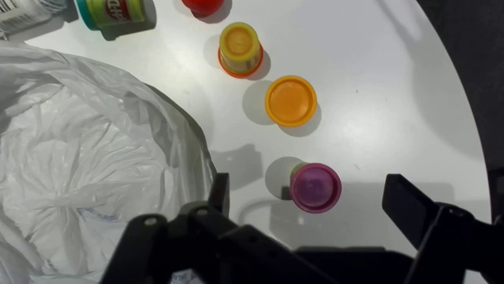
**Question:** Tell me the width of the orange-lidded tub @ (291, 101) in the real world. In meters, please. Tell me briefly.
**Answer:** The orange-lidded tub @ (291, 101) measures 0.05m across.

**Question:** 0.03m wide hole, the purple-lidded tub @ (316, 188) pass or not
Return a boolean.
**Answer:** False

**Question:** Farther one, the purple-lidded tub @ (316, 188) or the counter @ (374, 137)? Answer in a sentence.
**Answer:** Measured from the camera, the farther of the purple-lidded tub @ (316, 188) and the counter @ (374, 137) is the counter.

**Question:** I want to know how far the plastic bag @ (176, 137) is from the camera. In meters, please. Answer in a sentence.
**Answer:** The photo places the plastic bag @ (176, 137) at a depth of 0.28m.

